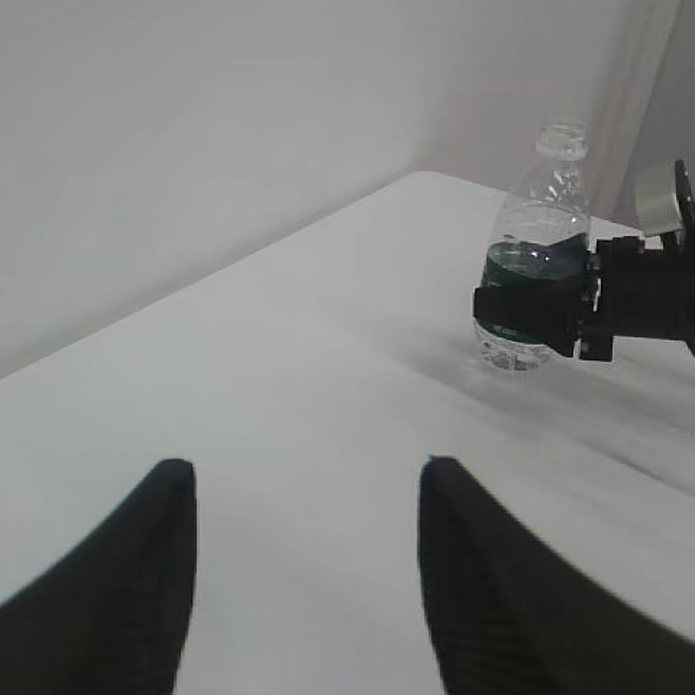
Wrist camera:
How much reach is still needed along the approach axis to get level with the bottle @ (537,245)? A rough figure will do.
355 mm
Should the hand be moved left or right to match up with the bottle @ (537,245)?
Right
